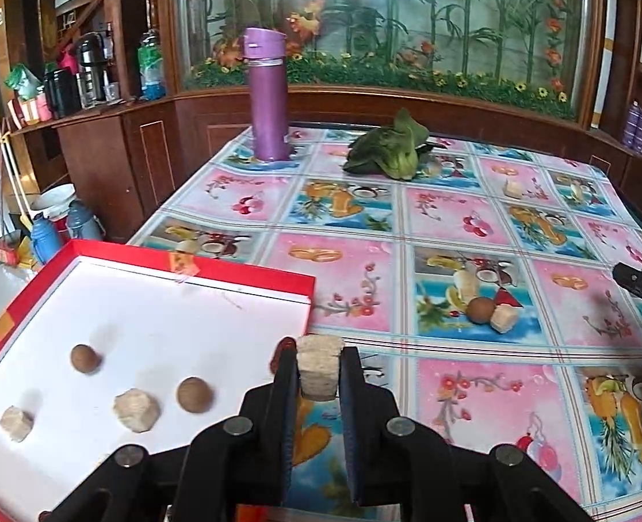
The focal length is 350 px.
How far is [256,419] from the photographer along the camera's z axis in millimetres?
83

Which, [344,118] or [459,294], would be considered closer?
[459,294]

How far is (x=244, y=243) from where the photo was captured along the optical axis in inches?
14.84

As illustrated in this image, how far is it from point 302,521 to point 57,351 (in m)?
0.230

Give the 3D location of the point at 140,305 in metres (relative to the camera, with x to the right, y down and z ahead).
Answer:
(-0.157, 0.038, 0.278)

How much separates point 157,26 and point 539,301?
62.83 inches

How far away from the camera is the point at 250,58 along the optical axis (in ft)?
1.546

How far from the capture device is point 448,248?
370 millimetres

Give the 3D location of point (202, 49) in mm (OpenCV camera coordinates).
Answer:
(-498, -901, 1247)

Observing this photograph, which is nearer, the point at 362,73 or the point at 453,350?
the point at 453,350

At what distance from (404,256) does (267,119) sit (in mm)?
330

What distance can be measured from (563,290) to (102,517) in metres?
0.407

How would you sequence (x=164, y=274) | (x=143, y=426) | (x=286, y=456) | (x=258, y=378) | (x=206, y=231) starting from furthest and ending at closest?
(x=206, y=231) > (x=164, y=274) > (x=258, y=378) > (x=143, y=426) > (x=286, y=456)

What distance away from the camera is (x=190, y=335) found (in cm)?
26.0

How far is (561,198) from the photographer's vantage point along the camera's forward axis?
0.501 m

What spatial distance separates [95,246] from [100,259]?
16 mm

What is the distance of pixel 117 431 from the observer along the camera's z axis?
0.184 m

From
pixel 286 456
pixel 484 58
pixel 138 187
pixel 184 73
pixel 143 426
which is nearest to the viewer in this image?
pixel 286 456

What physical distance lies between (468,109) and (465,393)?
1.274 meters

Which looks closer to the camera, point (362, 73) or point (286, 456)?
point (286, 456)

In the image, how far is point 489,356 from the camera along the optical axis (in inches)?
10.00

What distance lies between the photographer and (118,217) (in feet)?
4.945

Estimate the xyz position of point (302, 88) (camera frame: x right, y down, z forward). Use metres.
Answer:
(-0.070, -0.659, 1.243)
